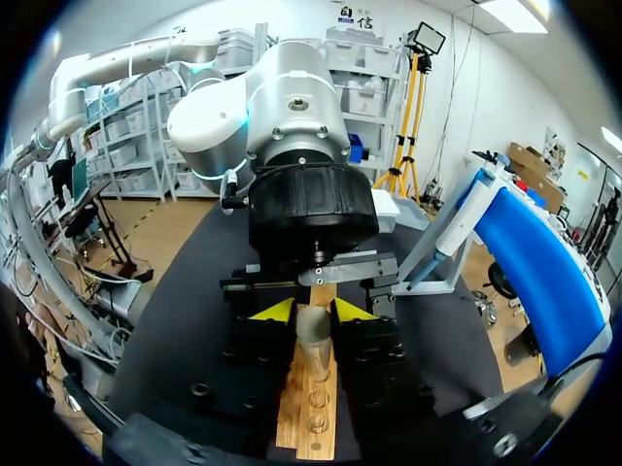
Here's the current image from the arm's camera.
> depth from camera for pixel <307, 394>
0.157 m, roughly.
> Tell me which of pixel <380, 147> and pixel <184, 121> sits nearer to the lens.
Going with pixel <184, 121>.
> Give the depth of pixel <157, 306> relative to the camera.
About 0.292 m.
